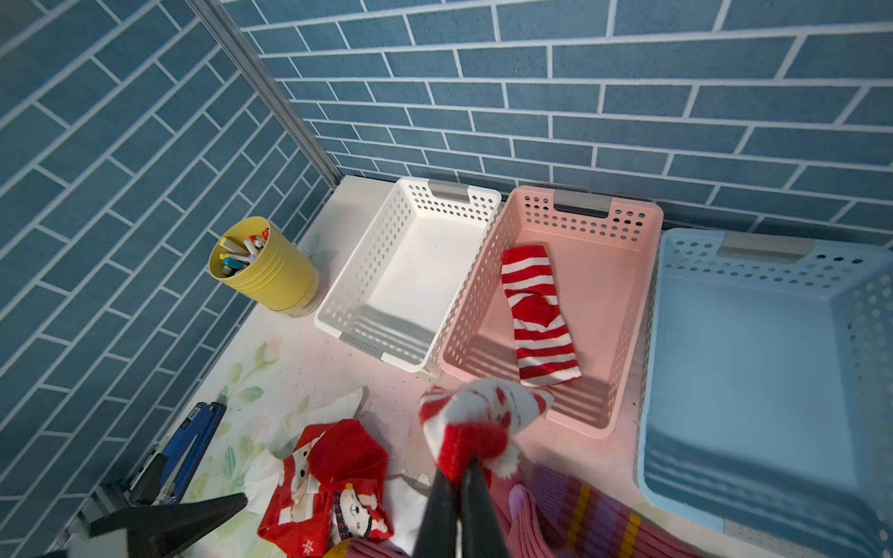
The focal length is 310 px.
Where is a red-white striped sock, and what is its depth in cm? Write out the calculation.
Position in the image: (547, 359)
Endpoints: (518, 247), (552, 384)
Span in the image = sqrt((552 - 518)**2 + (384 - 247)**2) = 141 px
Physical span ~ 20.4 cm
Distance = focal length * physical span / span in the image = 310 * 20.4 / 141 = 44.9 cm
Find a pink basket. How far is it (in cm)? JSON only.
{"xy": [603, 249], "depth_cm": 50.5}
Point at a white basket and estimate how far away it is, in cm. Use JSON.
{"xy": [392, 295], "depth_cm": 57.4}
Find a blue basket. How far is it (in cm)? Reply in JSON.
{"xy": [767, 450], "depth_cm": 34.2}
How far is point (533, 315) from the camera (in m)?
0.458
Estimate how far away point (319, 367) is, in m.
0.550
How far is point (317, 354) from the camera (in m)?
0.562
